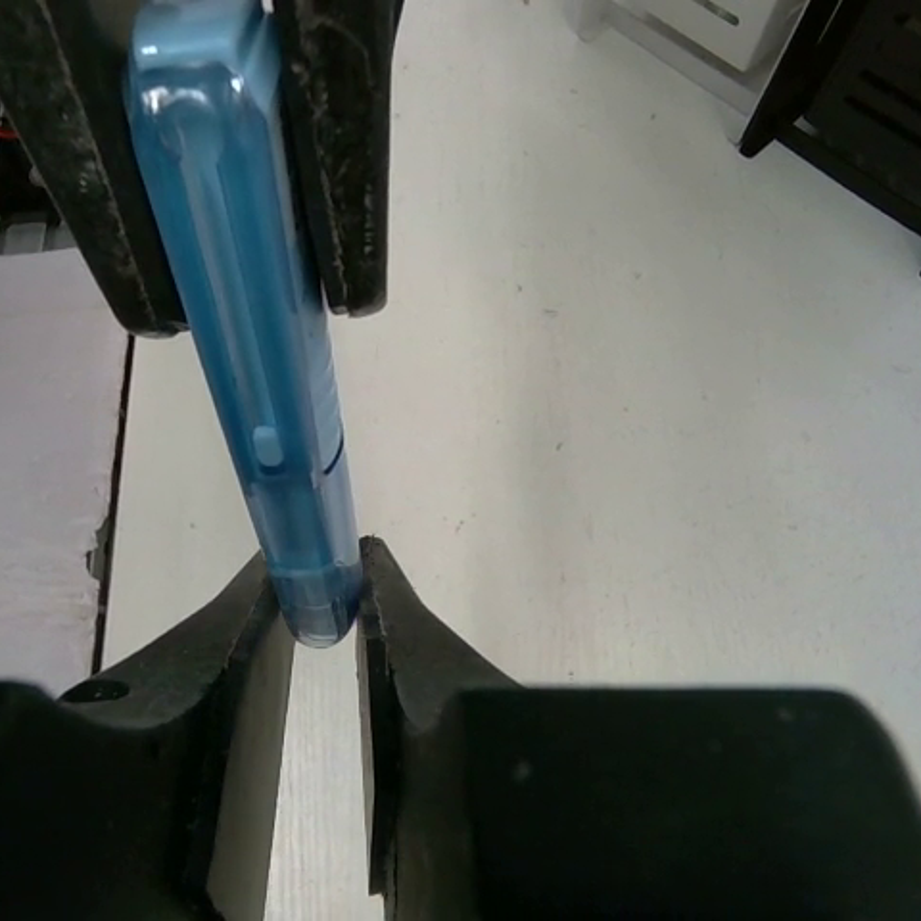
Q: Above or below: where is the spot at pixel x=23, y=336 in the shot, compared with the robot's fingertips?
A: above
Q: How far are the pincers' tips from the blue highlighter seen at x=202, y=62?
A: 4.1 inches
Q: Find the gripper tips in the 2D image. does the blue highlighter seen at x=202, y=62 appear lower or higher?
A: higher
